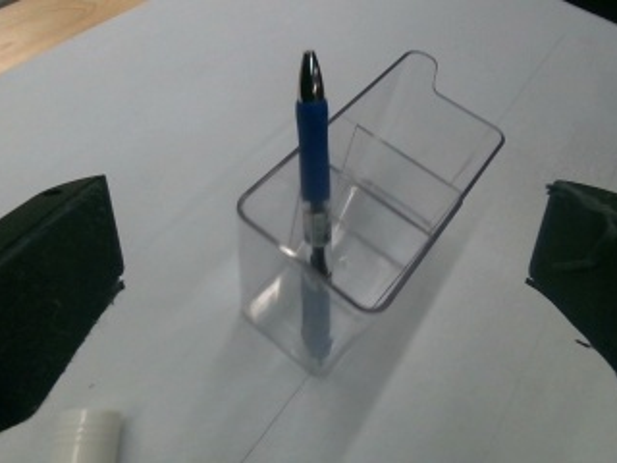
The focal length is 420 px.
The camera is separated from the spot at (363, 147) by 235 millimeters.
Comparing the spot at (322, 228) with the spot at (359, 218), the object at greater depth is the spot at (359, 218).
In camera coordinates, the spot at (197, 53) has a depth of 333 millimeters.
Measured from the camera, the spot at (307, 271) is 144 millimeters away.
Of the spot at (583, 384) and the spot at (62, 74), the camera is closer to the spot at (583, 384).
